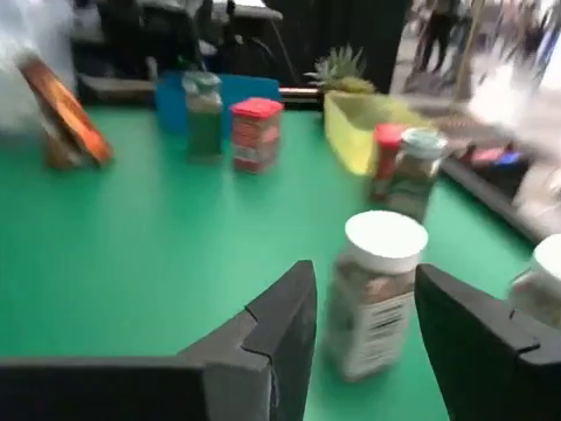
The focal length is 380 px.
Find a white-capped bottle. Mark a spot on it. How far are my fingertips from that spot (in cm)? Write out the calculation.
Where the fingertips would meet: pixel (368, 277), depth ≈ 10.9 cm
White-capped bottle: pixel (379, 291), depth ≈ 21.1 cm
Forward = object depth - fingertip depth = 21.1 - 10.9 = 10.2 cm
Right of the fingertips ≈ 1.6 cm
Down from the fingertips ≈ 2.5 cm
Distance = √(forward² + right² + down²) = √(10.2² + 1.6² + 2.5²) = 10.6 cm
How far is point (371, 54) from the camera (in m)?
2.285
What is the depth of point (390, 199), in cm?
38.8
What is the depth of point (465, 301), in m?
0.079
